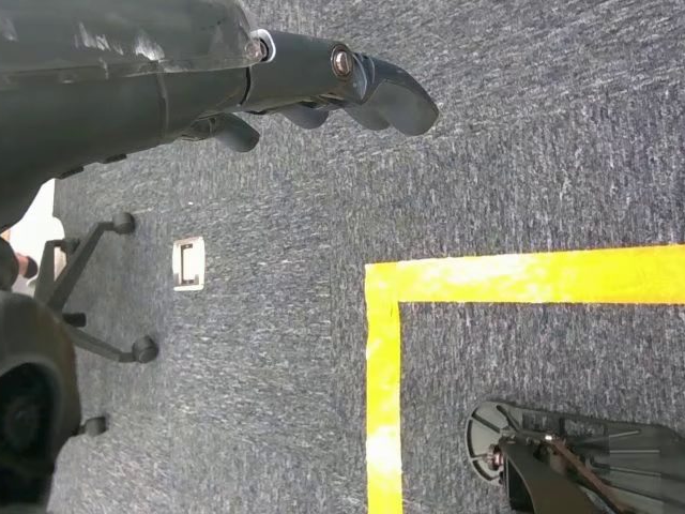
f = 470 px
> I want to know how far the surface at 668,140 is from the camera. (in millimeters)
569
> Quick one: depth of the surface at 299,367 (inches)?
33.4
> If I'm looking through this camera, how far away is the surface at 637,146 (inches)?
23.0
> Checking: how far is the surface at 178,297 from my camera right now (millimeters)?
1054
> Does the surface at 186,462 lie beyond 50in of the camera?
nope
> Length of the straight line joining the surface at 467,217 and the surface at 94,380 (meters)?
1.124
